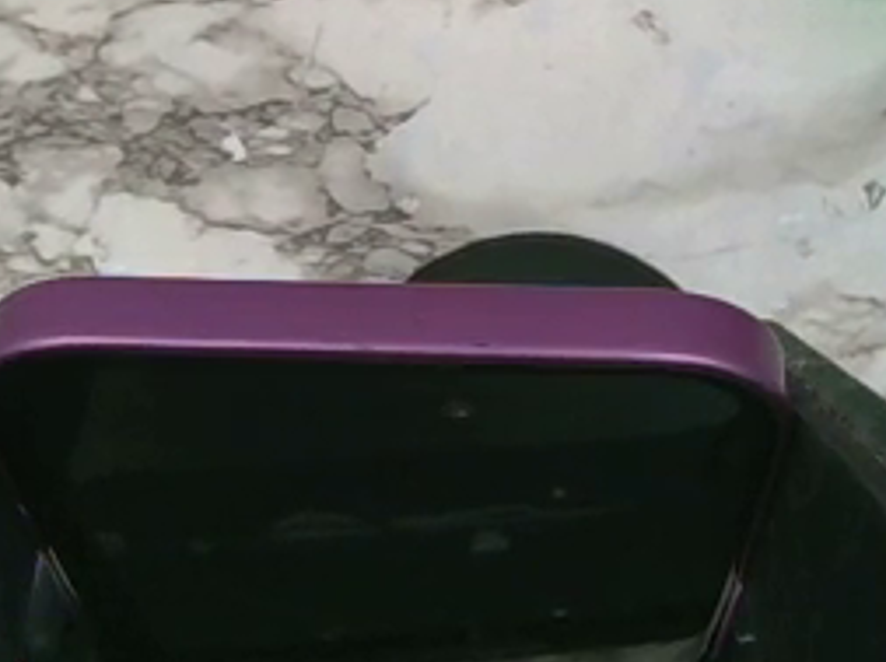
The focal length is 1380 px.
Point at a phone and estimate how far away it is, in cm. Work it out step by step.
Position in the image: (400, 544)
Edges: (53, 571), (732, 587)
Size in pixels = √((732 - 53)² + (587 - 571)²) = 679 px
Real size ≈ 6.9 cm
Distance = focal length · real size / size in pixels = 1380 · 6.9 / 679 = 14.0 cm
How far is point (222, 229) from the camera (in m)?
0.404
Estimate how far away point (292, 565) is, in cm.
13.8
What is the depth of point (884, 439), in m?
0.104
